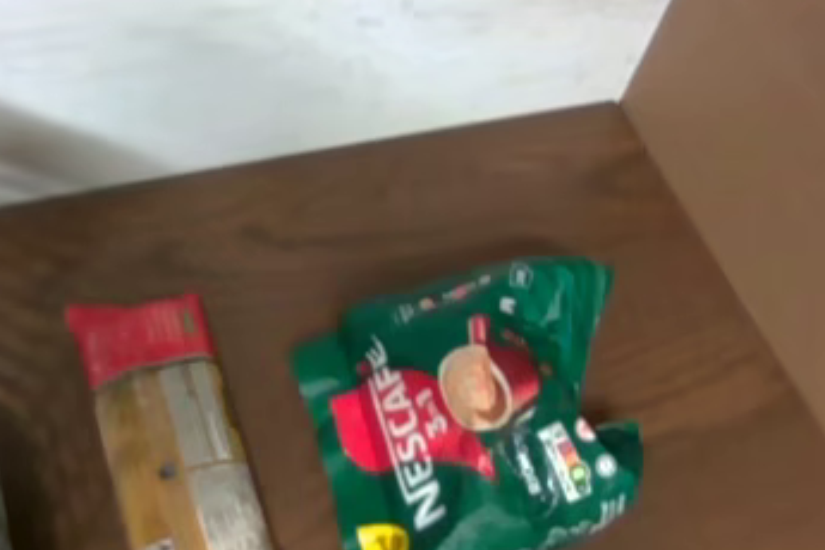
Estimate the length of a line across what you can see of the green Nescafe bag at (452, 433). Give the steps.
True span ≈ 18.0 cm
Endpoints: (326, 467), (580, 399)
Span in pixels = √((580 - 326)² + (467 - 399)²) = 263 px
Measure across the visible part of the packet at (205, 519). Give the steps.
True span ≈ 8.3 cm
Endpoints: (127, 540), (259, 506)
Span in pixels = √((259 - 127)² + (540 - 506)²) = 136 px
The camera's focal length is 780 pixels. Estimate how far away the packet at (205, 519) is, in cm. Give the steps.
Distance from the camera = focal length · true span / span in pixels = 780 · 8.3 / 136 = 47.6 cm
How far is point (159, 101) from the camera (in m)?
0.586
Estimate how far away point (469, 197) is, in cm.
68.7
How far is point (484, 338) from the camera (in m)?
0.497
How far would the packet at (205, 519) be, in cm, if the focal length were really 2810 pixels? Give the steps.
Distance from the camera = focal length · true span / span in pixels = 2810 · 8.3 / 136 = 171.5 cm
